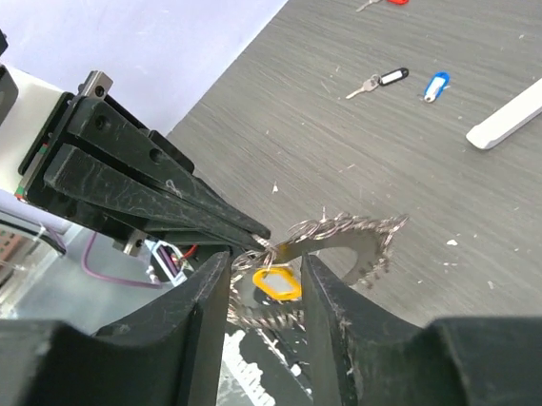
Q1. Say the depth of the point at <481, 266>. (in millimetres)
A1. 433 mm

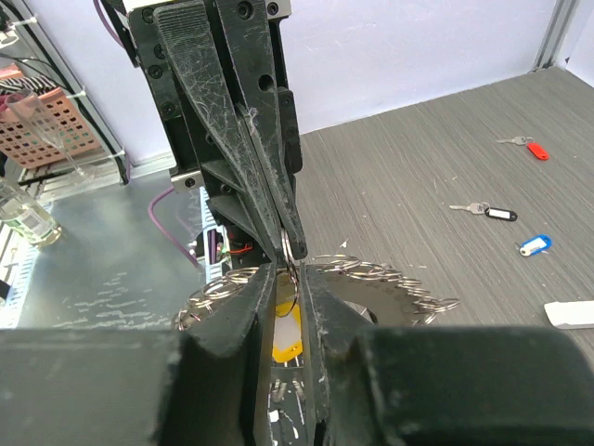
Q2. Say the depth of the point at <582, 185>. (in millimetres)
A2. 600 mm

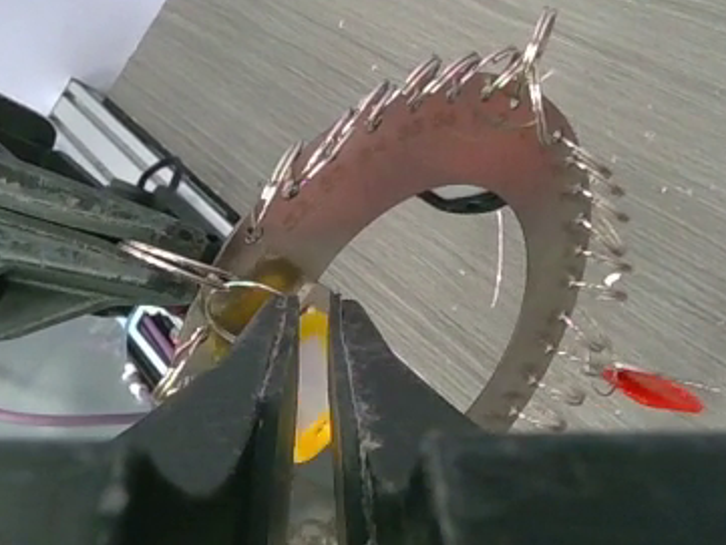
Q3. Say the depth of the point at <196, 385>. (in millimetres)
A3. 100 mm

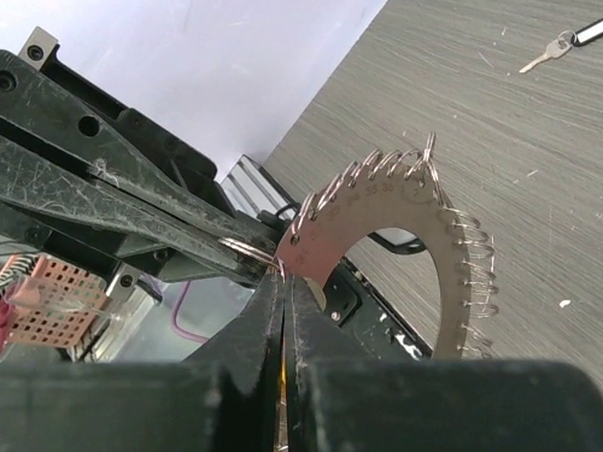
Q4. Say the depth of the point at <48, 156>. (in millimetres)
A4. 170 mm

